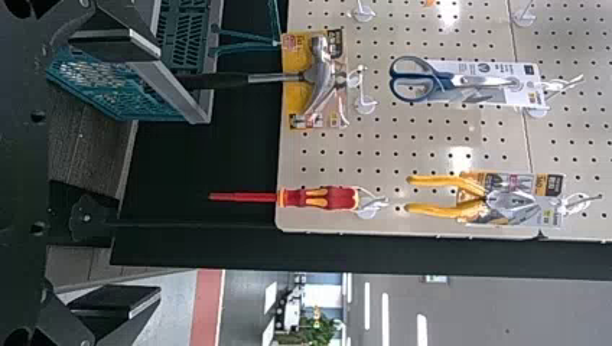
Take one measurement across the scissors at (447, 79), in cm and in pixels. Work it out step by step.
Physical size ≈ 15.9 cm
Endpoints: (391, 79), (505, 79)
Size in pixels = 505 − 391 = 114 px
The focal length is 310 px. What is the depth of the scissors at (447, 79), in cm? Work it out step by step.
Distance = focal length × physical size ÷ size in pixels = 310 × 15.9 ÷ 114 = 43.2 cm
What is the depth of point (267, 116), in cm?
56.0
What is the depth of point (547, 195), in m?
0.398
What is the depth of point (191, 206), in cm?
53.4
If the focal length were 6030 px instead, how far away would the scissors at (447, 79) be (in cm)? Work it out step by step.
Distance = focal length × physical size ÷ size in pixels = 6030 × 15.9 ÷ 114 = 841.0 cm
